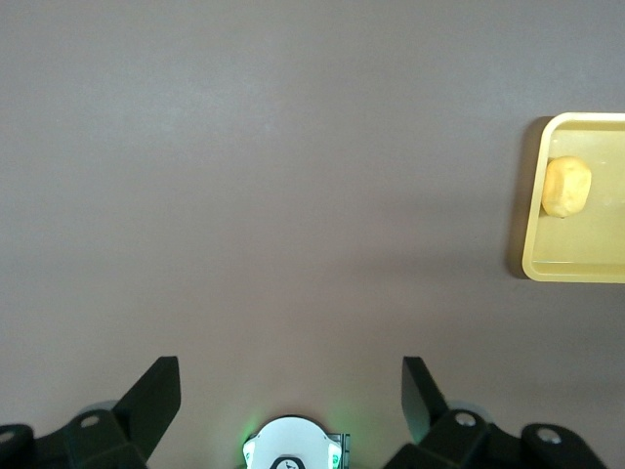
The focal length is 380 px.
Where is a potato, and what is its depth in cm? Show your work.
Position in the image: (566, 187)
Endpoints: (561, 217), (571, 157)
Size in pixels = √((571 - 561)² + (217 - 157)²) = 61 px
Real size ≈ 8.7 cm
Distance = focal length × real size / size in pixels = 380 × 8.7 / 61 = 54.2 cm
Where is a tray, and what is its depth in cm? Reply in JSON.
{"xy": [575, 266], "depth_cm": 60.3}
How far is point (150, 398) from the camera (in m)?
0.125
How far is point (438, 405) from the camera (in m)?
0.116
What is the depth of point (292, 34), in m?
0.533
